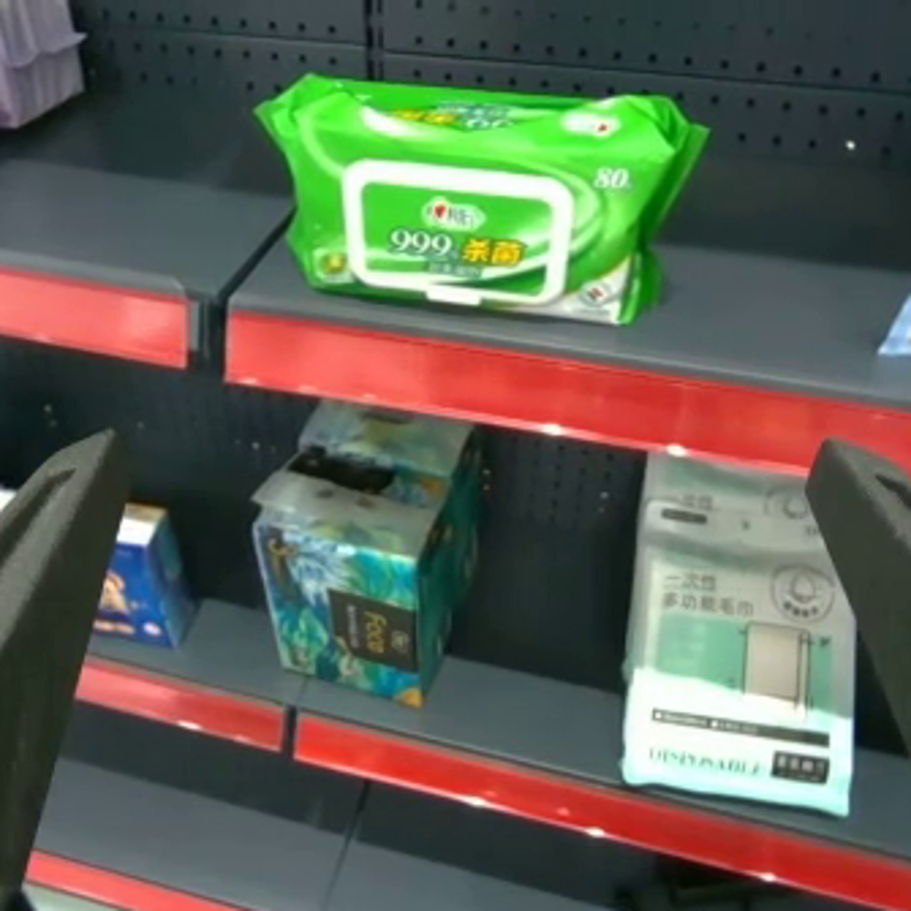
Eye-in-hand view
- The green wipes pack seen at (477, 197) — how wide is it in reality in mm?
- Roughly 108 mm
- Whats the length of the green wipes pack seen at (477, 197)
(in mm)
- Roughly 189 mm
